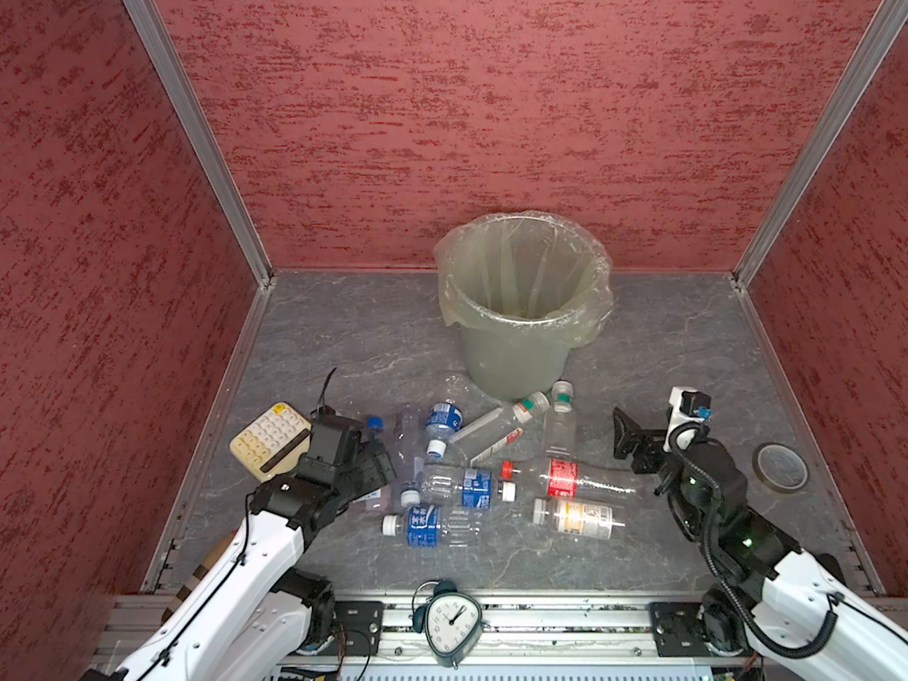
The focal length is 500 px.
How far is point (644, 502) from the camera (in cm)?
85.7
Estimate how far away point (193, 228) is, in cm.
98.5
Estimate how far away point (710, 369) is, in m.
1.068
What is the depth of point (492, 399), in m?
1.014
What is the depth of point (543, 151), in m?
1.005
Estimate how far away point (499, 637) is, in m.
0.759
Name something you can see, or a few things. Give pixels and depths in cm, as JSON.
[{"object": "clear crushed plastic bottle", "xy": [409, 426], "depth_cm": 94.5}, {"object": "clear green bin liner", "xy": [551, 272], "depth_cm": 97.3}, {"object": "green heart alarm clock", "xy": [450, 619], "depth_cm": 73.1}, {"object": "tape roll", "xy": [779, 463], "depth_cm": 93.6}]
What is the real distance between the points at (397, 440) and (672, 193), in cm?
76.8
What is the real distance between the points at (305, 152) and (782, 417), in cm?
109.9
